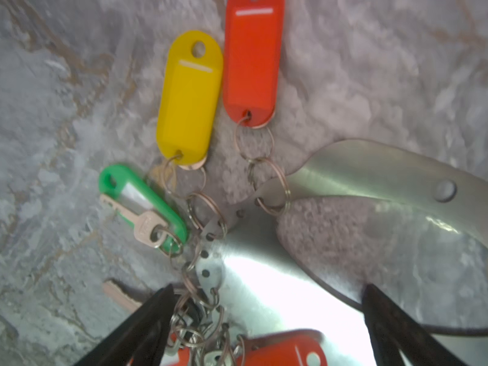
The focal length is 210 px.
<question>The orange tag seen at (251, 60) needs to end up where the keys seen at (142, 223) is; how far left/right, up/down and forward/back should it go by the camera's axes?</question>
<answer>Left by 5.3 centimetres, then down by 6.0 centimetres, then forward by 2.2 centimetres.</answer>
<question>Relative to the green tag seen at (132, 193), is the orange tag seen at (251, 60) on the left or the right in the image?</question>
<answer>Right.</answer>
<question>how far and which way, in camera directions (left/right, up/down, forward/back), is the yellow tag seen at (188, 98) from the green tag seen at (132, 193)?</question>
<answer>Right by 3.2 centimetres, then up by 3.6 centimetres, then back by 1.4 centimetres.</answer>
